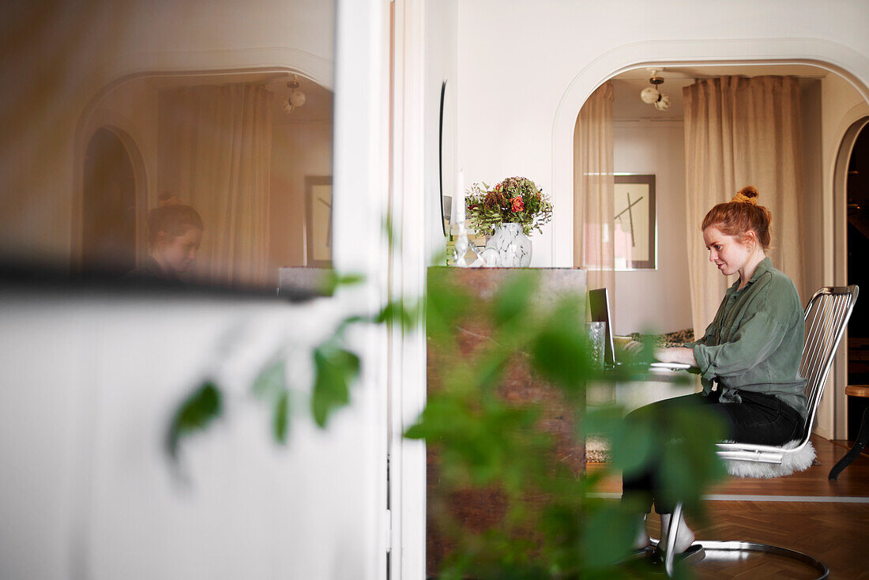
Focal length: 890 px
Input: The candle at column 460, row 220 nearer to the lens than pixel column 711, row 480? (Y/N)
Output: N
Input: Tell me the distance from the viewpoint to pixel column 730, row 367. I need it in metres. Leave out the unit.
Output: 2.682
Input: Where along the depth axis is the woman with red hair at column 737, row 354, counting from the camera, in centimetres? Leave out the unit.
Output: 267.3
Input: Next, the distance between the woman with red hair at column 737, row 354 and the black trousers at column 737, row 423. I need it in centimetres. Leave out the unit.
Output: 20.7
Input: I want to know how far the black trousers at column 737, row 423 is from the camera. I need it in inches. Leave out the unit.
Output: 104.7
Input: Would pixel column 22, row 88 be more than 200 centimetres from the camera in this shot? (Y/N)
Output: N
